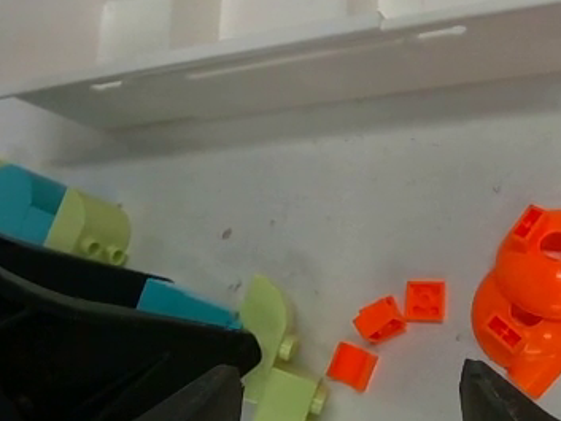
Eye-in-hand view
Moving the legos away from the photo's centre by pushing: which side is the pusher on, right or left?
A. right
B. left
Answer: B. left
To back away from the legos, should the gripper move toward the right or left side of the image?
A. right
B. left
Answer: B. left
